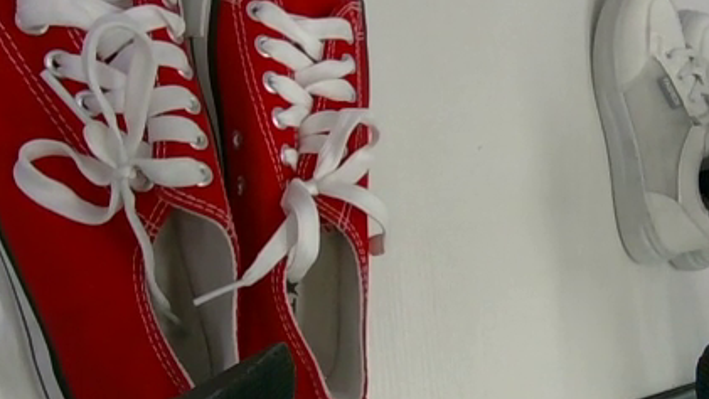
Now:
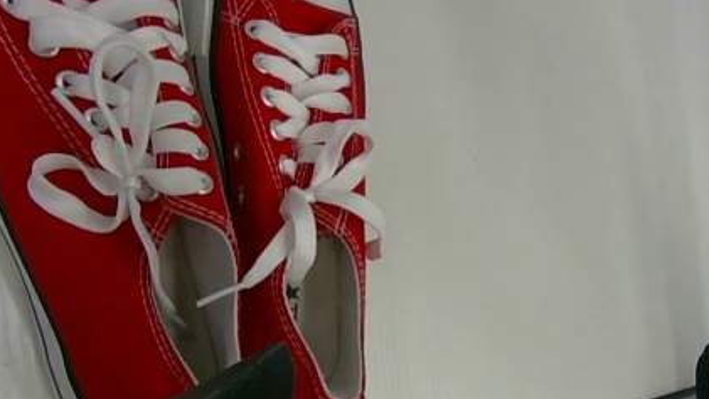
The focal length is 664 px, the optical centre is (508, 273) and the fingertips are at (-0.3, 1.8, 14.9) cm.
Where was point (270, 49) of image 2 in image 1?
[272, 32]
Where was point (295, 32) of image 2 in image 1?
[299, 15]
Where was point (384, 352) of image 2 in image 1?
[384, 350]
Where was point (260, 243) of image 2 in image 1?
[261, 238]
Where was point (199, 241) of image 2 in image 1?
[196, 235]
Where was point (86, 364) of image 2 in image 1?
[75, 362]
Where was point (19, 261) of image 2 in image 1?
[3, 253]
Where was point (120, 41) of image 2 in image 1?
[115, 21]
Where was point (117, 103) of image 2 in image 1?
[110, 87]
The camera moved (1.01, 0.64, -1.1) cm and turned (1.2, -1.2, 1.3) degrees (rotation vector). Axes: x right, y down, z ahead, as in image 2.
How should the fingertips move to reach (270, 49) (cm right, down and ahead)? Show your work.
Match in image 1: (272, 32)
Lens distortion: small
With the camera's turn undone = (272, 32) rotated by (-1.2, 1.2, -1.3) degrees = (284, 54)
Shift in x = 284 − 270 = 14 px
Pixels from centre = 284 − 508 = -224 px
Depth = (focal length × move right − pixels from centre × move ahead) ÷ shift = (664 × 1.01 − (-224) × (-1.1)) ÷ 14 = (670.64 − 246.4) ÷ 14 = 424.24 ÷ 14 = 30.3 cm
Right of the camera = (x − centre x) × depth ÷ focal length = (270 − 508) × 30.3 ÷ 664 = -10.9 cm
Down from the camera = (y − centre y) × depth ÷ focal length = (49 − 273) × 30.3 ÷ 664 = -10.2 cm
Offset = (right, down, depth) − fingertips = (-10.9, -10.2, 30.3) − (-0.3, 1.8, 14.9) = (-10.6, -12.0, 15.4) cm
Would closing now pinch that exact spot? no
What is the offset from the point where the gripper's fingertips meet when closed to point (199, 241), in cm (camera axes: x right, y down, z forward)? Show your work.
Match in image 1: (196, 235)
Lens distortion: small
With the camera's turn undone = (196, 235) rotated by (-1.2, 1.2, -1.3) degrees = (212, 256)
Shift in y = 256 − 241 = 15 px
Pixels from centre = 256 − 273 = -17 px
Depth = (focal length × move down − pixels from centre × move ahead) ÷ shift = (664 × 0.64 − (-17) × (-1.1)) ÷ 15 = (424.96 − 18.7) ÷ 15 = 406.26 ÷ 15 = 27.1 cm
Right of the camera = (x − centre x) × depth ÷ focal length = (199 − 508) × 27.1 ÷ 664 = -12.6 cm
Down from the camera = (y − centre y) × depth ÷ focal length = (241 − 273) × 27.1 ÷ 664 = -1.3 cm
Offset = (right, down, depth) − fingertips = (-12.6, -1.3, 27.1) − (-0.3, 1.8, 14.9) = (-12.3, -3.1, 12.2) cm
Would closing now pinch that exact spot? no
